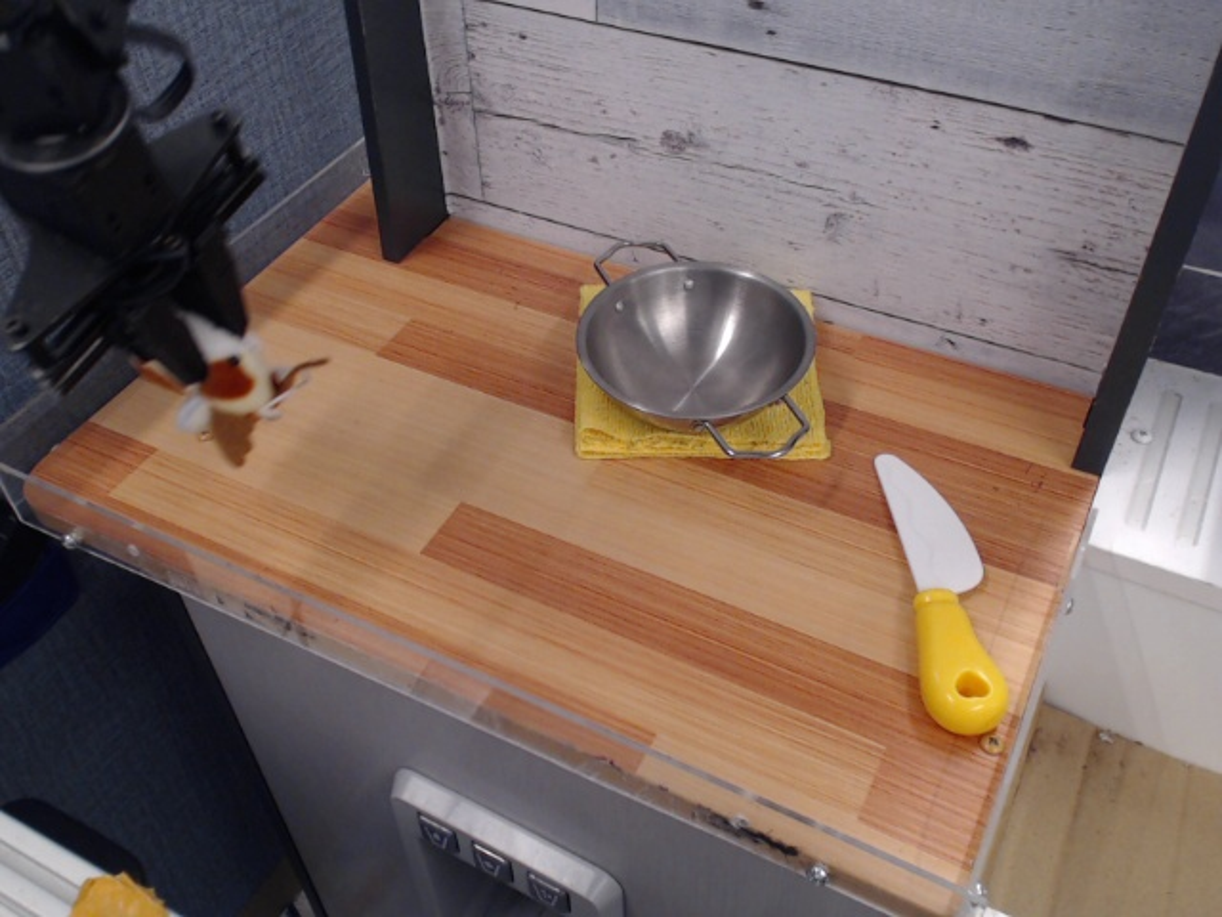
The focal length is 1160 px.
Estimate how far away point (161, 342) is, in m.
0.372
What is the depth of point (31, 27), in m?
0.282
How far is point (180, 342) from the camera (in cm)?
38.0
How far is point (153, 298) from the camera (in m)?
0.362
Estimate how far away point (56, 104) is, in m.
0.300
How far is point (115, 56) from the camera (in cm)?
30.5
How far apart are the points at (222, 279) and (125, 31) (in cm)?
9.1
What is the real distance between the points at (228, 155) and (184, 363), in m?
0.070
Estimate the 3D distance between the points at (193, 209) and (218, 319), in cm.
4.9
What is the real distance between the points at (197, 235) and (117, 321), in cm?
3.7
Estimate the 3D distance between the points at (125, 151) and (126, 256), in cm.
3.3
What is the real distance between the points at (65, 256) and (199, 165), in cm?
4.9
